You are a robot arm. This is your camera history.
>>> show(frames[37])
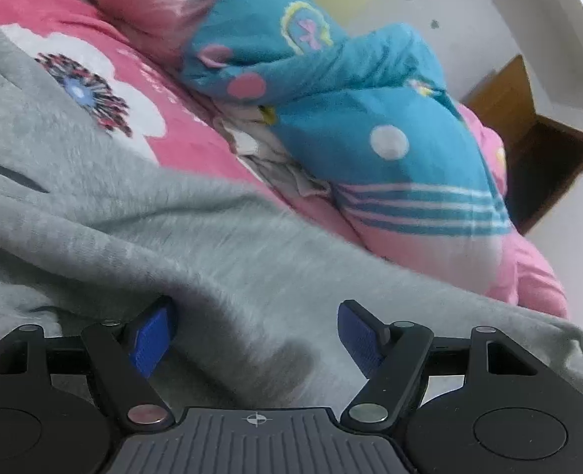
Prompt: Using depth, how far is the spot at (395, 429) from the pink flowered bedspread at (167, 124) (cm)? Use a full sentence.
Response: Taking depth into account, the spot at (395, 429) and the pink flowered bedspread at (167, 124) are 44.5 cm apart.

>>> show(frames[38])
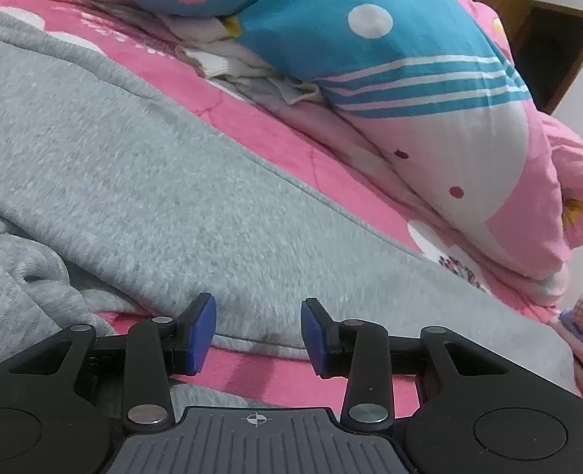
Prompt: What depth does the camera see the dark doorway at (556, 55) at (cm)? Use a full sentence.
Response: The depth at the dark doorway at (556, 55) is 187.3 cm.

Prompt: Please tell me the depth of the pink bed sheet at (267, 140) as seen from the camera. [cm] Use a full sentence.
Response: Relative to the camera, the pink bed sheet at (267, 140) sits at a depth of 42.5 cm.

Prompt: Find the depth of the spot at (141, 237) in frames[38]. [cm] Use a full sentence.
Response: The camera's distance to the spot at (141, 237) in frames[38] comes out to 17.1 cm.

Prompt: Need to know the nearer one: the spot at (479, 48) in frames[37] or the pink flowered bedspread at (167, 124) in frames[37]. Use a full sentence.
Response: Between the pink flowered bedspread at (167, 124) in frames[37] and the spot at (479, 48) in frames[37], the nearer to the camera turns out to be the pink flowered bedspread at (167, 124) in frames[37].

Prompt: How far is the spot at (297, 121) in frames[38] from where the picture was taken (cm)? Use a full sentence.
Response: From the lens, the spot at (297, 121) in frames[38] is about 52.4 cm away.

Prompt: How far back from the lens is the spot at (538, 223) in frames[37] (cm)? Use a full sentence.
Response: By my estimate, the spot at (538, 223) in frames[37] is 207.1 cm from the camera.

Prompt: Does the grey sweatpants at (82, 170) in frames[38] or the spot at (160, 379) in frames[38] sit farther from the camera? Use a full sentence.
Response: Ranking the grey sweatpants at (82, 170) in frames[38] and the spot at (160, 379) in frames[38] by depth, the farther comes out as the grey sweatpants at (82, 170) in frames[38].

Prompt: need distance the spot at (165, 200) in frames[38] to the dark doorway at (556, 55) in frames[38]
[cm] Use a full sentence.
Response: The straight-line distance between the spot at (165, 200) in frames[38] and the dark doorway at (556, 55) in frames[38] is 282.7 cm.

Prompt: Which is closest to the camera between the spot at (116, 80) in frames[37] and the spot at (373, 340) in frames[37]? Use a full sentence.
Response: Of the spot at (116, 80) in frames[37] and the spot at (373, 340) in frames[37], nearest the camera position is the spot at (373, 340) in frames[37].

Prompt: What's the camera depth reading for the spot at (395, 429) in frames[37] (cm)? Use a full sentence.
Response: In camera coordinates, the spot at (395, 429) in frames[37] has a depth of 6.6 cm.

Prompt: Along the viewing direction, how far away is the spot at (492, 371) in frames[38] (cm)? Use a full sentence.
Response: The spot at (492, 371) in frames[38] sits 7.9 cm from the camera.

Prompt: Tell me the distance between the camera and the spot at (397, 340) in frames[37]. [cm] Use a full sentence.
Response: The image puts the spot at (397, 340) in frames[37] at a depth of 10.5 cm.

